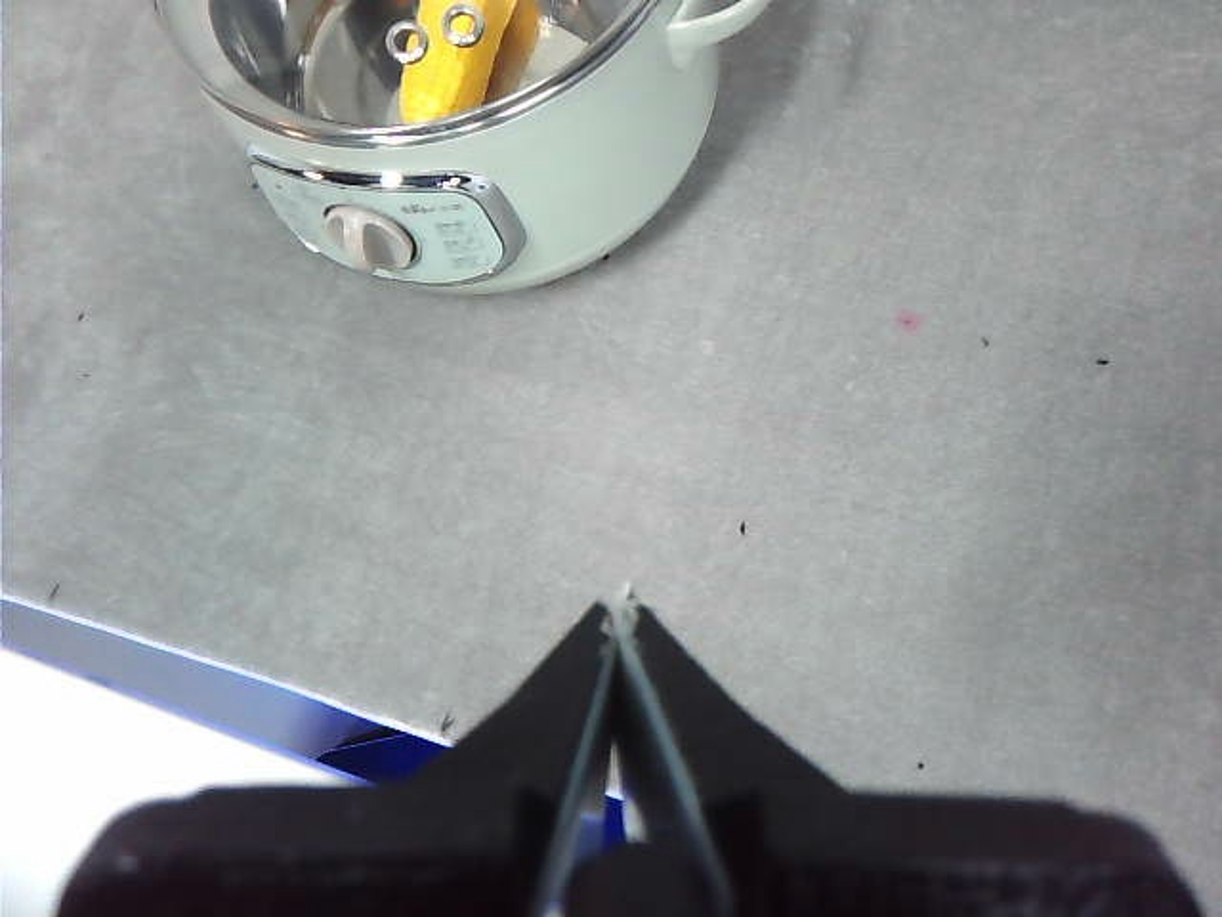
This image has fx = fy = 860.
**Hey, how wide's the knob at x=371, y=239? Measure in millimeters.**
About 38 mm

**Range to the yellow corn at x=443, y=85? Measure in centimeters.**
About 40.2 cm

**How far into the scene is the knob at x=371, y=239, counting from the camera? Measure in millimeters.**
About 374 mm

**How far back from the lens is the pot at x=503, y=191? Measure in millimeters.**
About 363 mm

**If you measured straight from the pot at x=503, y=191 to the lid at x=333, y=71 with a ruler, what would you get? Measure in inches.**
About 7.0 in

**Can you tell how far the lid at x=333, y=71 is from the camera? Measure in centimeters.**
About 46.8 cm

